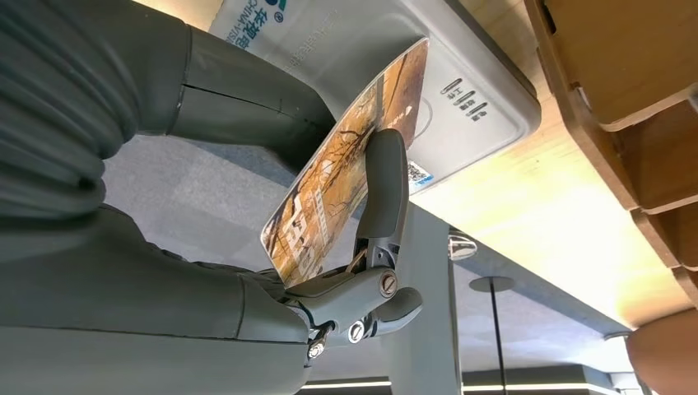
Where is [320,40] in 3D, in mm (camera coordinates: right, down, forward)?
(-9, -55, 120)

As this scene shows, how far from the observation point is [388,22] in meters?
0.11

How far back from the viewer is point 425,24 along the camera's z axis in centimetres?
11.1

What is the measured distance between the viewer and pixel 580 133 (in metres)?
0.09

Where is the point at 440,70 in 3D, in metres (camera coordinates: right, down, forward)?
(0.032, -0.046, 0.124)

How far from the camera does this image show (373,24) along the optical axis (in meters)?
0.11

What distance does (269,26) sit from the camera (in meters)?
0.12

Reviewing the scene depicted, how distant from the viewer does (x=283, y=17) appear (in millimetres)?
116

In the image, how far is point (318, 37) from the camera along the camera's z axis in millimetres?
119

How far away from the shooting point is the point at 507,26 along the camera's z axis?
137 millimetres

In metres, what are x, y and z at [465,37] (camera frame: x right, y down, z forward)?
(0.039, -0.055, 0.118)

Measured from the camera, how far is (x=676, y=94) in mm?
78
